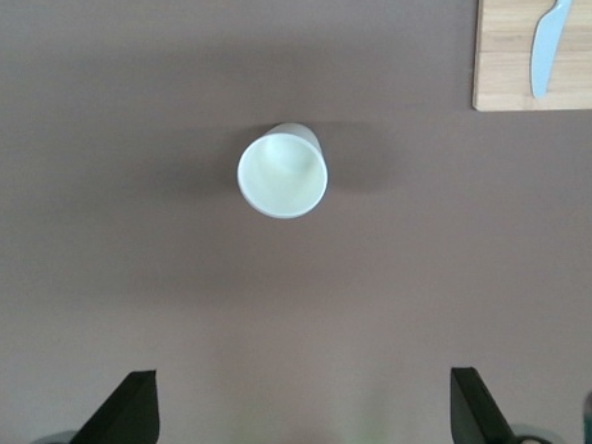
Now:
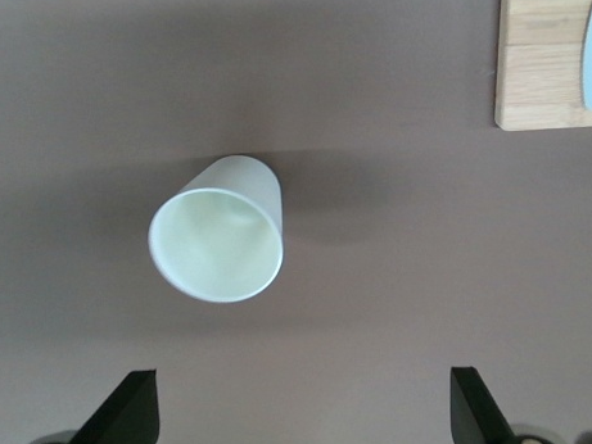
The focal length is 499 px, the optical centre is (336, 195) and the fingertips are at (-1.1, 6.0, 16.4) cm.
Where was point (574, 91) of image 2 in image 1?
[526, 85]
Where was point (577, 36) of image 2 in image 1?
[527, 47]
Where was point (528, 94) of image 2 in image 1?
[494, 85]
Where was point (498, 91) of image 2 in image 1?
[475, 83]
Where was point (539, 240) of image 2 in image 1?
[504, 197]
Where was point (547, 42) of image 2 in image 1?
[507, 51]
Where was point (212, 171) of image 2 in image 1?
[277, 129]
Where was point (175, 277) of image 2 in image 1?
[252, 198]
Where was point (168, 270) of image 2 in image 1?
[248, 193]
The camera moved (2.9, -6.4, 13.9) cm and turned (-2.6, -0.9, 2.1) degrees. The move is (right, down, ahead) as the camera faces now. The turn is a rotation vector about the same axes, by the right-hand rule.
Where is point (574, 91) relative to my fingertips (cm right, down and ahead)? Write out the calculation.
In image 1: (526, 85)
Lens distortion: small
Corrected for the turn = (526, 85) rotated by (2.6, 0.9, -2.1) degrees = (533, 53)
Parallax in x = 533 - 574 = -41 px
Pixels from centre = 533 - 336 = 197 px
Depth = (focal length * move right - pixels from centre * move ahead) / parallax = (499 * 2.9 - 197 * 13.9) / (-41) = (1447.1 - 2738.3) / (-41) = -1291.2 / (-41) = 31.5 cm
Right of the camera: about 15.2 cm
Down from the camera: about -6.6 cm
From the fingertips = (right, down, depth) - fingertips = (15.2, -6.6, 31.5) - (-1.1, 6.0, 16.4) = (16.3, -12.6, 15.1) cm
Between the fingers? no
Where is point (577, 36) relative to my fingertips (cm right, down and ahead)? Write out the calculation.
In image 1: (527, 47)
Lens distortion: small
Corrected for the turn = (527, 47) rotated by (2.6, 0.9, -2.1) degrees = (533, 14)
Parallax in x = 533 - 577 = -44 px
Pixels from centre = 533 - 336 = 197 px
Depth = (focal length * move right - pixels from centre * move ahead) / parallax = (499 * 2.9 - 197 * 13.9) / (-44) = (1447.1 - 2738.3) / (-44) = -1291.2 / (-44) = 29.3 cm
Right of the camera: about 14.3 cm
Down from the camera: about -9.5 cm
From the fingertips = (right, down, depth) - fingertips = (14.3, -9.5, 29.3) - (-1.1, 6.0, 16.4) = (15.4, -15.5, 12.9) cm
Between the fingers? no
